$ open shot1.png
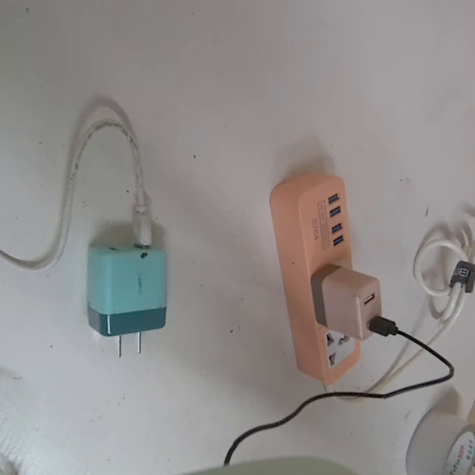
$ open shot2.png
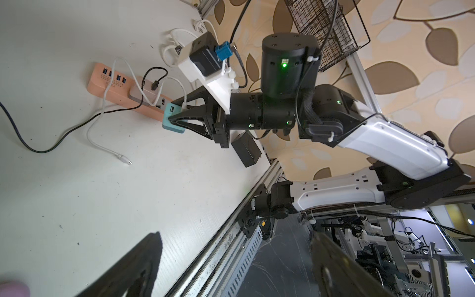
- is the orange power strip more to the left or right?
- Left.
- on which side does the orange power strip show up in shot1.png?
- Right.
